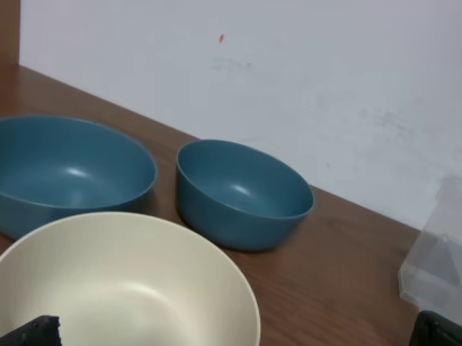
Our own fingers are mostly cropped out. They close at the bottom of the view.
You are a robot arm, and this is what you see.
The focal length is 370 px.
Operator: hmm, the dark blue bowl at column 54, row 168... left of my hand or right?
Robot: Left!
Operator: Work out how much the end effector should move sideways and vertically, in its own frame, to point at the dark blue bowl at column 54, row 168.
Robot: 19.3 centimeters to the left, then 7.0 centimeters down.
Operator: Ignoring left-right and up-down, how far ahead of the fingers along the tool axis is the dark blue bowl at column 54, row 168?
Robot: Approximately 30.7 centimeters.
